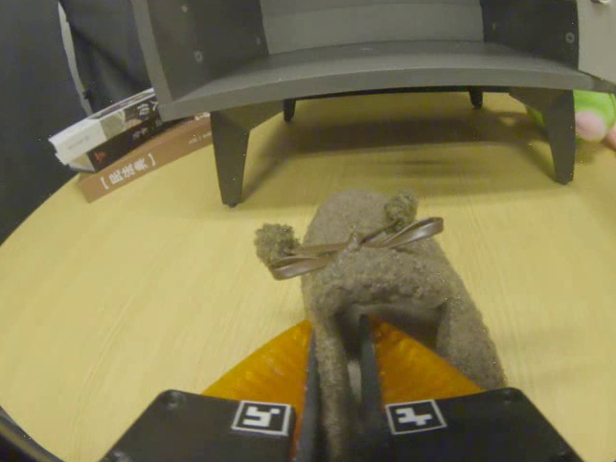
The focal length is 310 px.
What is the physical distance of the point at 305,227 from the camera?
28.3cm

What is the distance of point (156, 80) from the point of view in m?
0.222

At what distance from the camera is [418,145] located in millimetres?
359

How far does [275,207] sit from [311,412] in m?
0.254

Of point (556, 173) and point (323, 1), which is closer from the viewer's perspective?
point (556, 173)

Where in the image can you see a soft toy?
(600, 119)

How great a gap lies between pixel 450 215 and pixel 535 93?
0.173 meters

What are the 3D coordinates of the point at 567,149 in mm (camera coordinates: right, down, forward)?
(249, -86, 216)

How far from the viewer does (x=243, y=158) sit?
312mm

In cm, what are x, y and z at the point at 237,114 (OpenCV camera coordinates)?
(-7.1, -12.7, 28.0)

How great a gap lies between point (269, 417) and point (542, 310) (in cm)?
18.2

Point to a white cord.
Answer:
(65, 26)

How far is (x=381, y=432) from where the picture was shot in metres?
0.065

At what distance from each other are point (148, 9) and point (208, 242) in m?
0.255

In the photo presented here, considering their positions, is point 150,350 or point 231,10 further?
point 231,10

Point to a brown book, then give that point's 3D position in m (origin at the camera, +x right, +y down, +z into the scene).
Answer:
(149, 162), at (-0.267, -0.124, 0.467)

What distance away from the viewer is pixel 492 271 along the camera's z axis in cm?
19.3

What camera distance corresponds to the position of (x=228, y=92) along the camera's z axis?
0.226m

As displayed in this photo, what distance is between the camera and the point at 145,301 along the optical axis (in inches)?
9.58

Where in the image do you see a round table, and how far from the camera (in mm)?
(98, 302), 249 mm

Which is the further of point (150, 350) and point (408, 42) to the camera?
point (408, 42)
